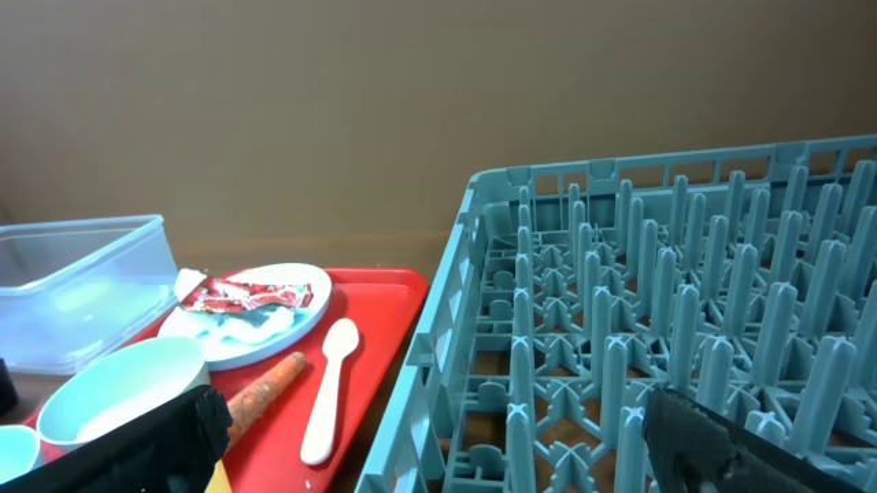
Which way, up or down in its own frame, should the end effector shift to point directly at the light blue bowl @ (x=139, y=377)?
Down
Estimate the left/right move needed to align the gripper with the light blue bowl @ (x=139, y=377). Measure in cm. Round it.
Left 27 centimetres
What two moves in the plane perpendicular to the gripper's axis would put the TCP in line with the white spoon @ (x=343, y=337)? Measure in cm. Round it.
Left 9 centimetres and down 19 centimetres
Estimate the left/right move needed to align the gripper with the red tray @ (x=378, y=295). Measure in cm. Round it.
Left 7 centimetres
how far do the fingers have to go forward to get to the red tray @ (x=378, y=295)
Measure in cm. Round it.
Around 36 centimetres
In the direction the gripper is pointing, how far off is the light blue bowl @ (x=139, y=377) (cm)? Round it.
Around 24 centimetres
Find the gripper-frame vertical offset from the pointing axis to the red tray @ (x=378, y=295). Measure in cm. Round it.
Down 19 centimetres
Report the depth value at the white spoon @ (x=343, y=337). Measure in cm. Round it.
Around 43 centimetres
